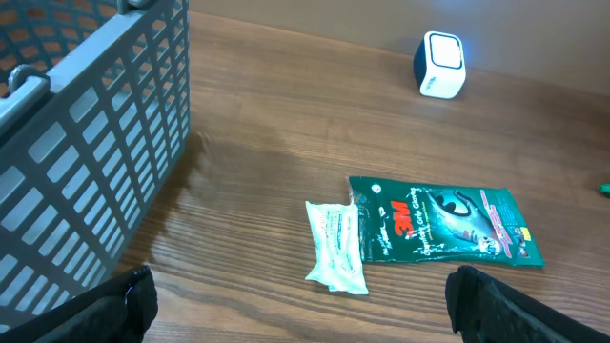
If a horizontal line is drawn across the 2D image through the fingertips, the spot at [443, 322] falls below it.
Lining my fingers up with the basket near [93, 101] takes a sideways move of 6in left.
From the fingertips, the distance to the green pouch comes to 16in.
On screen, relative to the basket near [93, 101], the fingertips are lower.
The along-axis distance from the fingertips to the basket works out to 6in.
